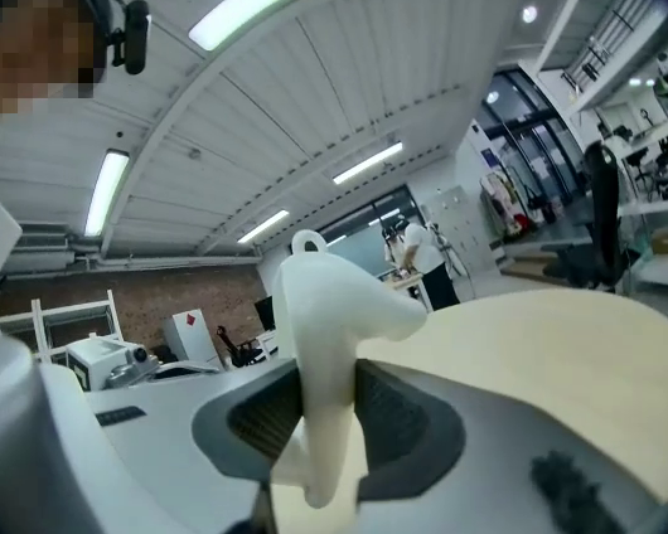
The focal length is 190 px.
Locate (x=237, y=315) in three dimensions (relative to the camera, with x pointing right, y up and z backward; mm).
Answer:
(-2198, -1111, -4000)

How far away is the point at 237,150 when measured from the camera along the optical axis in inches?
75.17

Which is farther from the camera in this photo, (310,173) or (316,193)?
(316,193)

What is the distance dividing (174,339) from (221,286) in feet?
5.797

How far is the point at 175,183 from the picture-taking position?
1.831 metres

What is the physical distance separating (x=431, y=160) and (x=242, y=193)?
4042 mm

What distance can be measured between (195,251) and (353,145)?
366.3 cm

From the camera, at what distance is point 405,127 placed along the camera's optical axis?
2.646 m

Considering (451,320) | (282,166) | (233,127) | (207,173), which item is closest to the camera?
(451,320)

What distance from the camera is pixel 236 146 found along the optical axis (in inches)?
72.74

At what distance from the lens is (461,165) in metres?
3.577

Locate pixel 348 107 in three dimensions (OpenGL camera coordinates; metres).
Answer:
(0.178, 1.945, -1.912)

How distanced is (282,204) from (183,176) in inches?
79.14

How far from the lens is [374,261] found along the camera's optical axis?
4497 mm

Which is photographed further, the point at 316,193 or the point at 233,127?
the point at 316,193

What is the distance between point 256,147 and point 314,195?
1.922 metres

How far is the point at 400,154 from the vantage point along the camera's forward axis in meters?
3.457

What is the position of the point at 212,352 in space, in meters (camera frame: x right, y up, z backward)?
(-1.942, -1.365, -2.592)

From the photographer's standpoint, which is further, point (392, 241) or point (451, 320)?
point (392, 241)

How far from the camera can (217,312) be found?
355.9 cm

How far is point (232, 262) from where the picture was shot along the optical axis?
13.683ft

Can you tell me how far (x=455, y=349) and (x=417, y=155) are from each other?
458.0 cm

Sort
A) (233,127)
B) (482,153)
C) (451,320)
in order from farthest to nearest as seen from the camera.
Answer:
1. (482,153)
2. (233,127)
3. (451,320)
